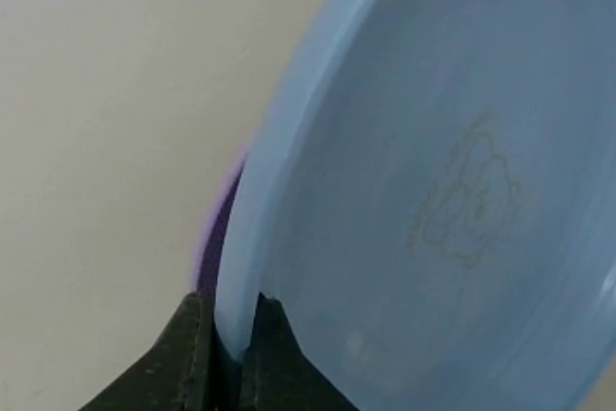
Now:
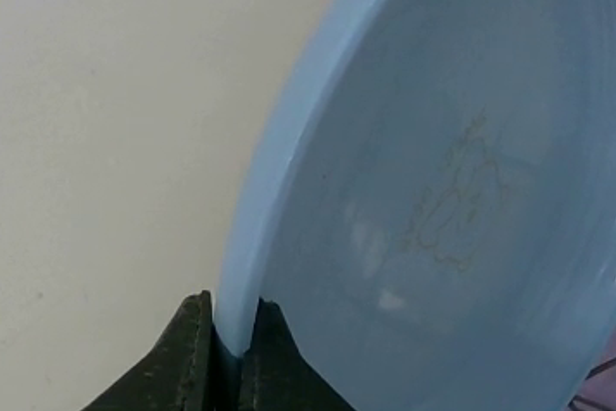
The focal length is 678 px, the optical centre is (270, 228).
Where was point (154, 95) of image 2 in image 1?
[68, 20]
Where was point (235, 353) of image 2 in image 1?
on the gripper
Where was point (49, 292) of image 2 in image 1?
out of view
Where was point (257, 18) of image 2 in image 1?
out of view
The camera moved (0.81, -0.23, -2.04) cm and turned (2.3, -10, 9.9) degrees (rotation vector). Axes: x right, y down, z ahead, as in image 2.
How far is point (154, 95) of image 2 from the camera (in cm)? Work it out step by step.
Same point in image 1: (68, 20)
Lens distortion: small
With the camera's turn undone = (68, 20) rotated by (-2.3, 10, -9.9) degrees = (164, 83)
Parallax in y = 83 - 95 = -12 px
Pixels from centre = 83 - 228 = -145 px
Depth = (focal length × move down - pixels from centre × move ahead) / parallax = (678 × (-0.23) - (-145) × (-2.04)) / (-12) = (-155.94 - 295.8) / (-12) = -451.74 / (-12) = 37.6 cm
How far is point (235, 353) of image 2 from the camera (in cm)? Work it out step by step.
Same point in image 1: it moves with the camera, so can't triangulate
Depth by eye ≈ 11.3 cm
